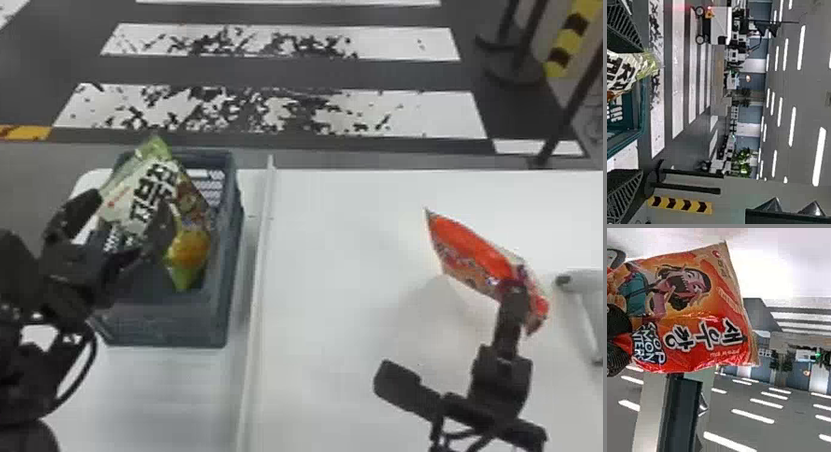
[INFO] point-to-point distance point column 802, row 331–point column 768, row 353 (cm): 867
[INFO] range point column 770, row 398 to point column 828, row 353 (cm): 311
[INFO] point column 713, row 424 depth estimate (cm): 497
